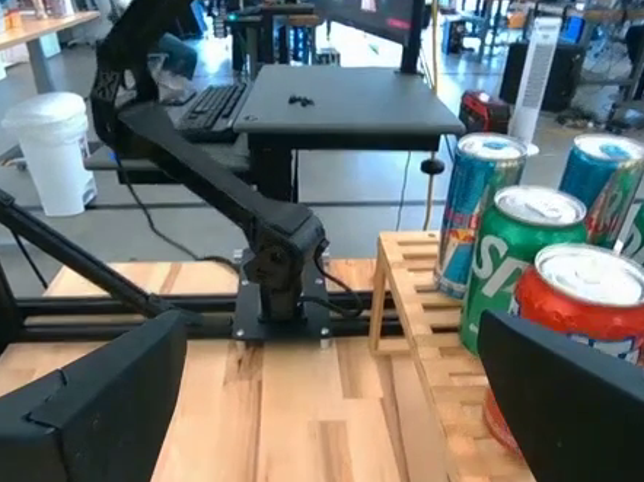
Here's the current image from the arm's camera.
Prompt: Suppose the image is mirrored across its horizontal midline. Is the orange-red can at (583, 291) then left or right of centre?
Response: Right

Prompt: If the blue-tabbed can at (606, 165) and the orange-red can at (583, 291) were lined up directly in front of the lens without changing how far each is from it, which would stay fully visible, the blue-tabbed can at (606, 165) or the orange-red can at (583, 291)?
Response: The orange-red can

